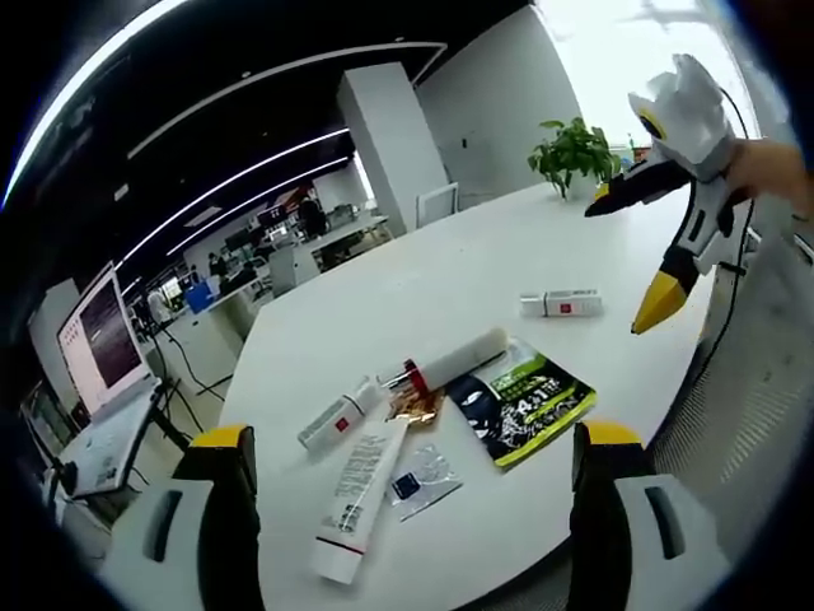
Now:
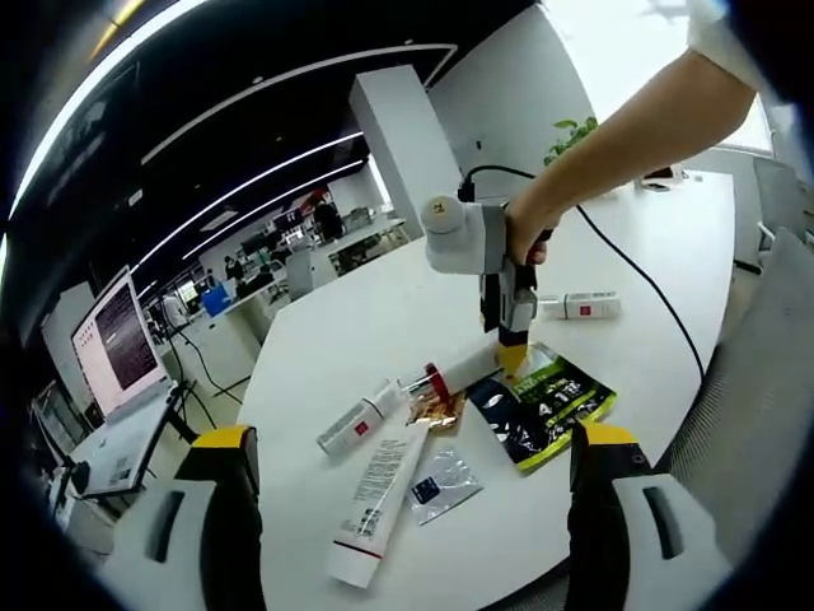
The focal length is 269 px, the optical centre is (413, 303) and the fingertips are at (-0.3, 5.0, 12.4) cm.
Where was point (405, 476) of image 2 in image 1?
[384, 472]
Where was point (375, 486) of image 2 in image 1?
[356, 482]
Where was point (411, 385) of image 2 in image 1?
[390, 381]
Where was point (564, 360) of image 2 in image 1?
[543, 358]
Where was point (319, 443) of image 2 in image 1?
[300, 440]
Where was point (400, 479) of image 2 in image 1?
[379, 475]
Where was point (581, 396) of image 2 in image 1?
[561, 393]
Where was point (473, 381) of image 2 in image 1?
[452, 377]
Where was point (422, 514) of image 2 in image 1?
[403, 510]
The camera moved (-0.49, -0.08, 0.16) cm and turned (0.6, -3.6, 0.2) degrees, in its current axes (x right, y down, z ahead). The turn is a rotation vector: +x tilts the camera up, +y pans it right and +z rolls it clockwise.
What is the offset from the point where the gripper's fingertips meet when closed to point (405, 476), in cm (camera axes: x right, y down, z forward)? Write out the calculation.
Match in image 1: (384, 472)
Lens distortion: too large to triangulate
Depth ~ 20.7 cm
Right of the camera ~ -0.7 cm
Down from the camera ~ 15.6 cm
Offset = (right, down, depth) - fingertips = (-0.7, 15.6, 20.7) - (-0.3, 5.0, 12.4) = (-0.4, 10.6, 8.3) cm
If I closed now, would that point be between the fingertips? no
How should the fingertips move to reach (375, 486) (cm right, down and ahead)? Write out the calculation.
Match in image 1: (356, 482)
Lens distortion: too large to triangulate
Depth ~ 19.7 cm
Right of the camera ~ -3.3 cm
Down from the camera ~ 16.3 cm
Offset = (right, down, depth) - fingertips = (-3.3, 16.3, 19.7) - (-0.3, 5.0, 12.4) = (-3.0, 11.3, 7.3) cm
If I closed now, would that point be between the fingertips? no
